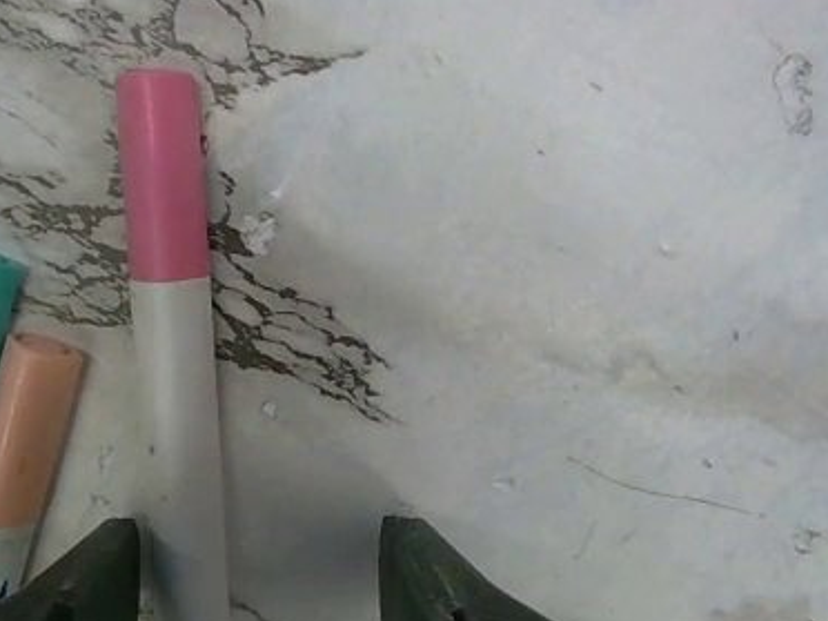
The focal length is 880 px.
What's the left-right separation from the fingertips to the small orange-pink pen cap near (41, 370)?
left 3.3cm
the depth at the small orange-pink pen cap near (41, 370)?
13.6cm
